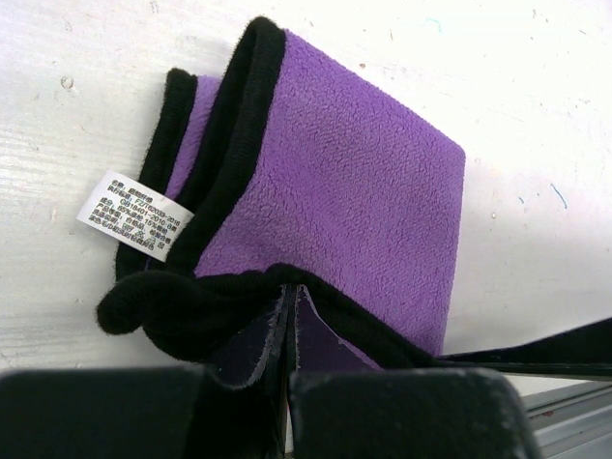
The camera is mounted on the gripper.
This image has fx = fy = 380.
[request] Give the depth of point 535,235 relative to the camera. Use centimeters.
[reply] 24.8
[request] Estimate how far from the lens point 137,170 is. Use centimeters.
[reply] 14.4
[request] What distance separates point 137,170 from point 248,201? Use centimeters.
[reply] 4.6
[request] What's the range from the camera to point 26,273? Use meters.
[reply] 0.127
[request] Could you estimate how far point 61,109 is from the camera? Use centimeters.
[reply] 13.5
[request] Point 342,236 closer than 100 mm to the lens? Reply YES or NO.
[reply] NO
